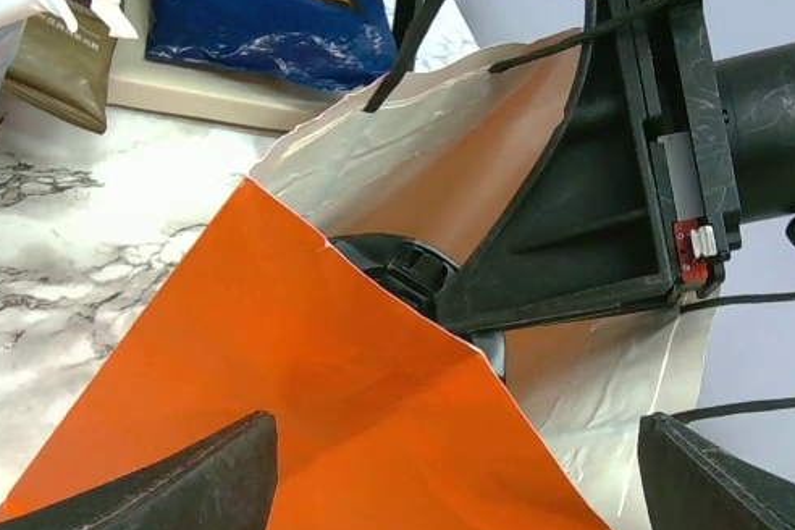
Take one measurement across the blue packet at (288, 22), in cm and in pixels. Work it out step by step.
Actual size ~ 16.4 cm
Edges: (151, 22), (386, 22)
Size in pixels = 386 - 151 = 235 px
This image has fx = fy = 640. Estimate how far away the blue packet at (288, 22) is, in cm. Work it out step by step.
Distance from the camera = focal length * actual size / size in pixels = 640 * 16.4 / 235 = 44.7 cm
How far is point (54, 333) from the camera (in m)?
0.324
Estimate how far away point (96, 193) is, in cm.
37.3
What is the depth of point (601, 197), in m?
0.209
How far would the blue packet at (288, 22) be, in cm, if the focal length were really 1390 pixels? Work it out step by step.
Distance from the camera = focal length * actual size / size in pixels = 1390 * 16.4 / 235 = 97.0 cm
